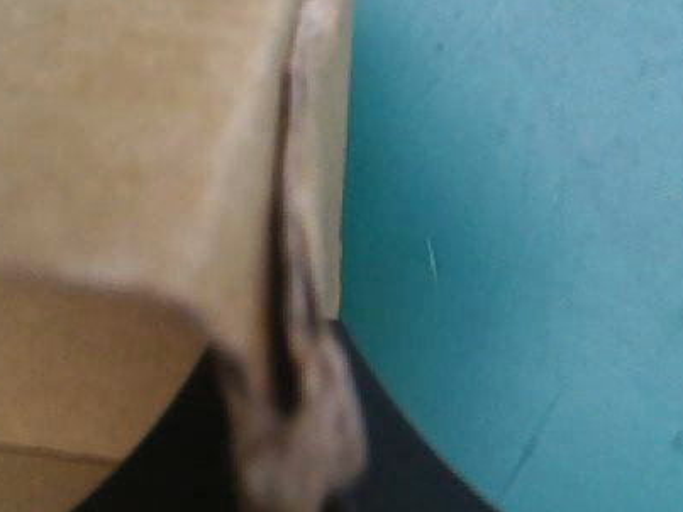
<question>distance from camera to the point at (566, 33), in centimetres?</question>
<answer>20.9</answer>
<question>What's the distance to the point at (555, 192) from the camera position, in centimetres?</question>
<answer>21.5</answer>
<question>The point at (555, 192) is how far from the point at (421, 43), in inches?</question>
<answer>2.0</answer>
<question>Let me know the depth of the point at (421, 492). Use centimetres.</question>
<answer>8.1</answer>
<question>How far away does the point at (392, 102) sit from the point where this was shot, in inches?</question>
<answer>8.5</answer>
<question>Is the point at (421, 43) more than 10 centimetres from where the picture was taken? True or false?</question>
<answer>True</answer>
